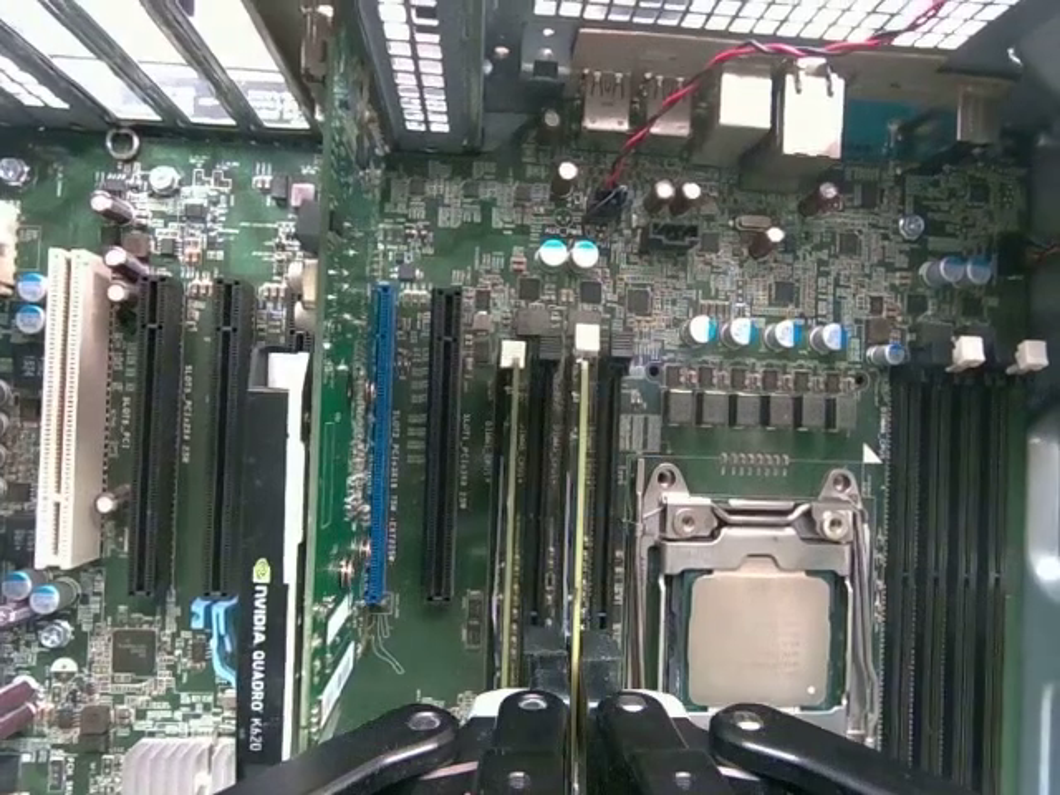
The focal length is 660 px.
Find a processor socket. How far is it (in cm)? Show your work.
Location: (757, 630)
Edges: (688, 631), (828, 631)
Size in the image = 828 - 688 = 140 px
Actual size ≈ 4.4 cm
Depth = focal length × actual size / size in the image = 660 × 4.4 / 140 = 20.7 cm
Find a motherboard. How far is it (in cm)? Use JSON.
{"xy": [250, 217], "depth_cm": 19.2}
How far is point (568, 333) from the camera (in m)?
0.194
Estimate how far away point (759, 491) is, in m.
0.202
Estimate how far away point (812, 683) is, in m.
0.197
